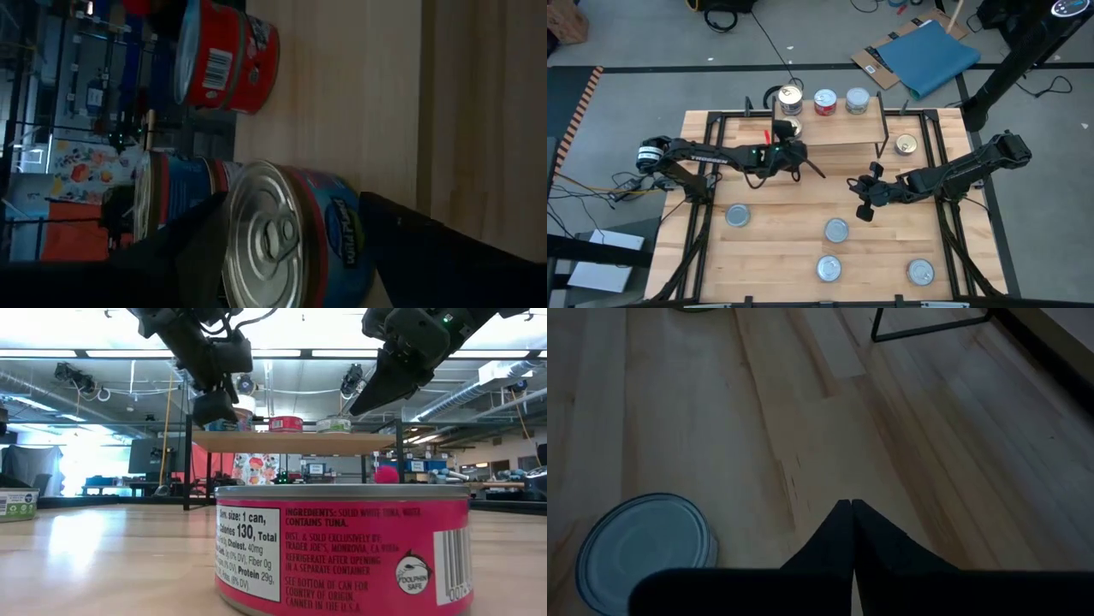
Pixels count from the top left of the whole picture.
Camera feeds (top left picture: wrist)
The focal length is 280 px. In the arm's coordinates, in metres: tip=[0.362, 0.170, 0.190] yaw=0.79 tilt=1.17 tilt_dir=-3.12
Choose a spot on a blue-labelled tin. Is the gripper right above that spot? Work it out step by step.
Blue-labelled tin: at (298, 245)
Spot straight below the gripper: (307, 205)
Error right in the picture ≈ -0.002 m
Error up in the picture ≈ -0.015 m
Picture right, in the arm's axes = (cos(yaw), sin(yaw)) = (cos(0.79), sin(0.79)) = (0.704, 0.710)
Picture up, in the arm's axes = (-sin(yaw), cos(yaw)) = (-0.710, 0.704)
Move = error right × picture right + error up × picture up = -0.002 × (0.704, 0.710) + (-0.015) × (-0.710, 0.704) = (0.009, -0.012) m
Target = tip + move = (0.362, 0.170) + (0.009, -0.012) = (0.371, 0.158) m
Distance to move = √(0.009² + (-0.012)²) = 0.015 m
Lined up (within 0.02 m)? 0.015 < 0.02, so yes
